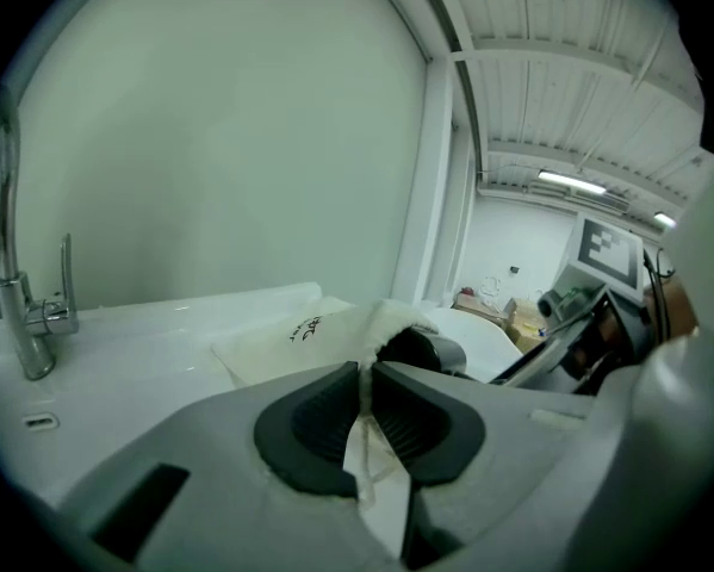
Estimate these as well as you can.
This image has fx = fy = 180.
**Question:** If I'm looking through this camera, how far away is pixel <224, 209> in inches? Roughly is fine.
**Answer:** approximately 13 inches

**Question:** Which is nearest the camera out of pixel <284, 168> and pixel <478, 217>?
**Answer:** pixel <284, 168>

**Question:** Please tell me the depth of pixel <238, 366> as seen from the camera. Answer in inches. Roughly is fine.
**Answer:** approximately 8 inches

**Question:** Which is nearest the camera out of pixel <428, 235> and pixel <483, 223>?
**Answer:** pixel <428, 235>

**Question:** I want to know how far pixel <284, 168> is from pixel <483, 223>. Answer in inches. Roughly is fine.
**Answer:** approximately 158 inches

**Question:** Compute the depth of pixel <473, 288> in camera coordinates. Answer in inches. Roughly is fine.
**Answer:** approximately 133 inches

